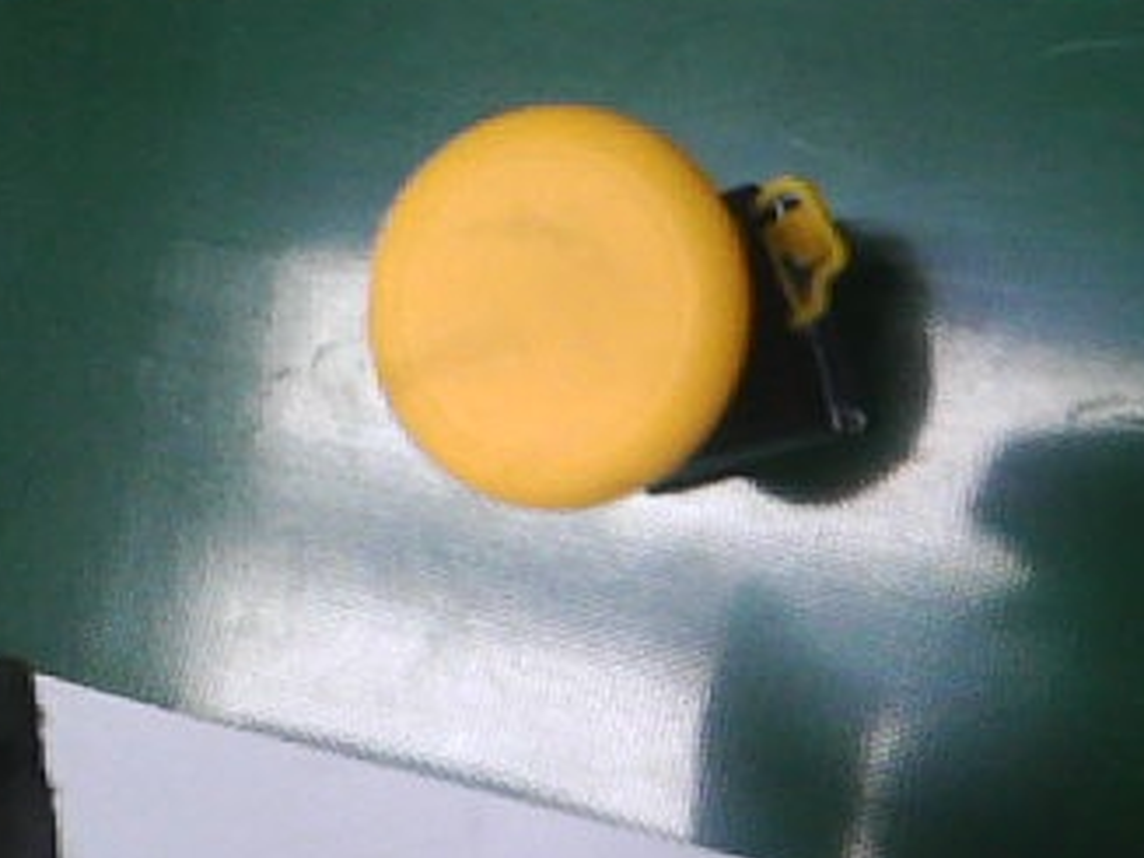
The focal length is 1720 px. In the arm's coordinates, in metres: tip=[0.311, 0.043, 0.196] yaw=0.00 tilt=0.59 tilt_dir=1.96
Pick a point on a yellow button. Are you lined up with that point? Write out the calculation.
Yellow button: at (558, 323)
Spot straight below the gripper: (859, 697)
Gap right in the image ≈ -0.016 m
Gap up in the image ≈ 0.037 m
Image right, in the arm's axes = (cos(yaw), sin(yaw)) = (cos(0.00), sin(0.00)) = (1.000, 0.000)
Image up, in the arm's axes = (-sin(yaw), cos(yaw)) = (0.000, 1.000)
Move = gap right · image right + gap up · image up = -0.016 · (1.000, 0.000) + 0.037 · (0.000, 1.000) = (-0.016, 0.037) m
Target = tip + move = (0.311, 0.043) + (-0.016, 0.037) = (0.295, 0.080) m
Distance to move = √((-0.016)² + 0.037²) = 0.040 m
Lined up (within 0.02 m)? 0.040 ≥ 0.02, so no
